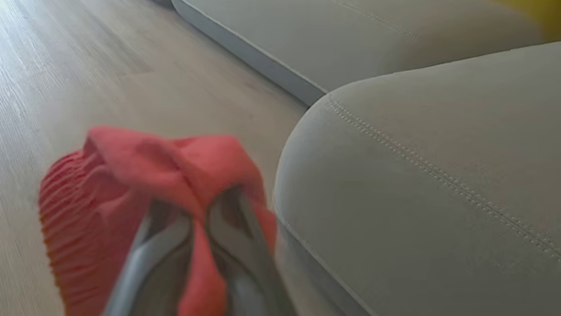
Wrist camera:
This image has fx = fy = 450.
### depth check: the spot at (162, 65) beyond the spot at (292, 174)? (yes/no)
yes

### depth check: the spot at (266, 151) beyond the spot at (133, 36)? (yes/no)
no

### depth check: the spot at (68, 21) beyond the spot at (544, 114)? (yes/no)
yes

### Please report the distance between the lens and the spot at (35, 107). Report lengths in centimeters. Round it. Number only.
106

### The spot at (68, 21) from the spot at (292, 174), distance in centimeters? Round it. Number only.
126

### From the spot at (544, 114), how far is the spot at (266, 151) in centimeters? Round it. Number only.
60

